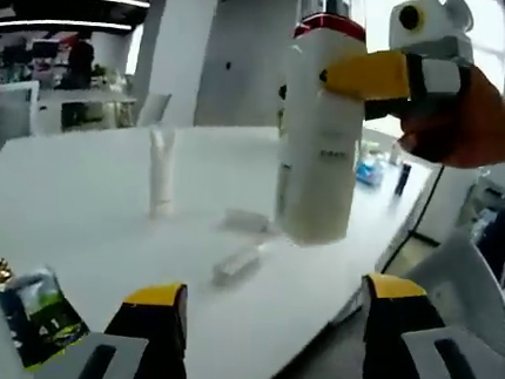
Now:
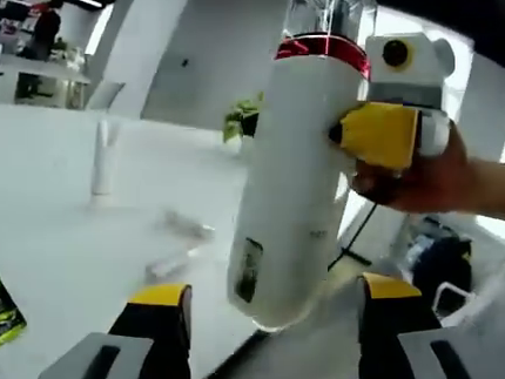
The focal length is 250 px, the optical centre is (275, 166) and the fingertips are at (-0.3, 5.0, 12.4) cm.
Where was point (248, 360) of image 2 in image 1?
[326, 349]
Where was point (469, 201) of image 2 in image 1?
out of view
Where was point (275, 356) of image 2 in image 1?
[349, 344]
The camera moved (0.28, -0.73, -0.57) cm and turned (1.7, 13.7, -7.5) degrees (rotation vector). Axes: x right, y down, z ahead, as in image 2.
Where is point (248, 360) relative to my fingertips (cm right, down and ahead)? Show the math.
Match in image 1: (326, 349)
Lens distortion: too large to triangulate
Estimated depth ≈ 25.0 cm
Right of the camera ≈ -3.6 cm
Down from the camera ≈ 25.3 cm
From the fingertips = (right, down, depth) - fingertips = (-3.6, 25.3, 25.0) - (-0.3, 5.0, 12.4) = (-3.3, 20.3, 12.6) cm
Would closing now pinch that exact spot? no
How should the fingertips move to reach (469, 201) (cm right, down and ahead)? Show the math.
Match in image 1: out of view, so can't triangulate
Estimated depth ≈ 17.7 cm
Right of the camera ≈ 17.8 cm
Down from the camera ≈ 3.2 cm
From the fingertips = (right, down, depth) - fingertips = (17.8, 3.2, 17.7) - (-0.3, 5.0, 12.4) = (18.1, -1.8, 5.3) cm
Would closing now pinch that exact spot? no
